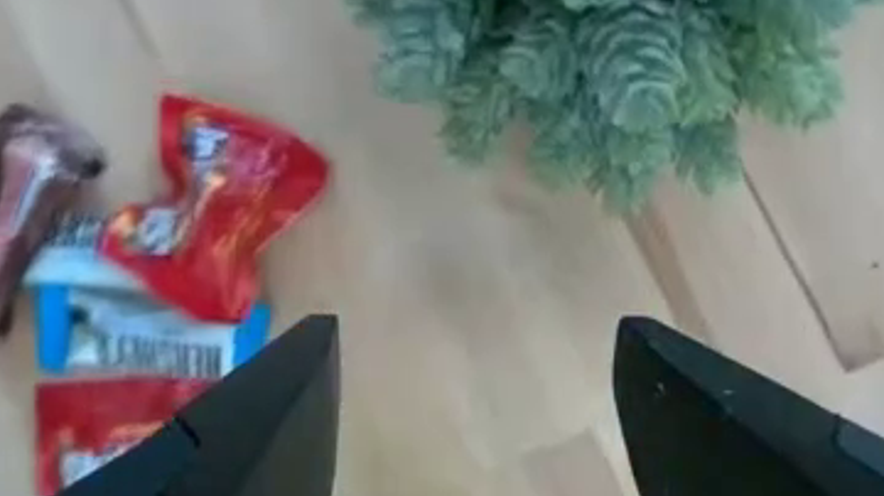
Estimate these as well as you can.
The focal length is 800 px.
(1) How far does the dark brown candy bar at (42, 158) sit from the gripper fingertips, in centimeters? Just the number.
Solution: 24.8
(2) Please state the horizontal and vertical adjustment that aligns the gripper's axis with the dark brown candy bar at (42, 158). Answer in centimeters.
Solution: left by 15.4, then down by 2.6
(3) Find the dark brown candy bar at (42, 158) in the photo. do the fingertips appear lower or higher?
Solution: lower
